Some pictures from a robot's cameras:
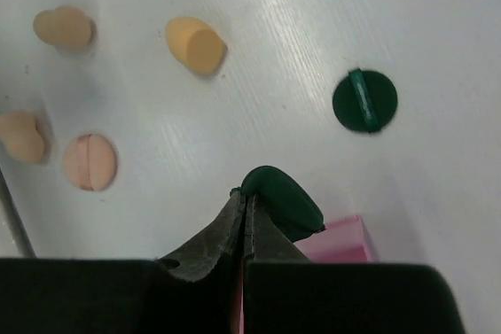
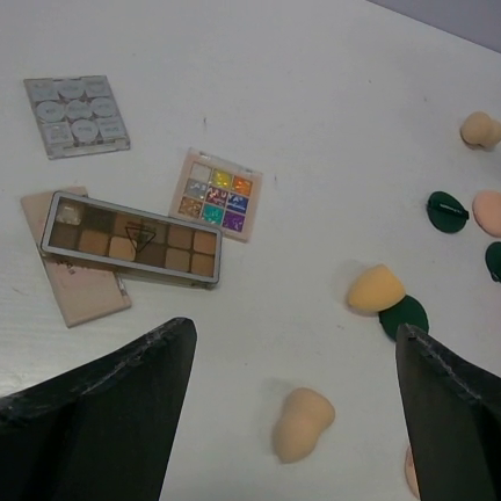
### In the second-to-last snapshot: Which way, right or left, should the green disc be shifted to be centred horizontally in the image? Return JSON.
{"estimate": "left"}

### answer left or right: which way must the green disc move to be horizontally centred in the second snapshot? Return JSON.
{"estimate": "left"}

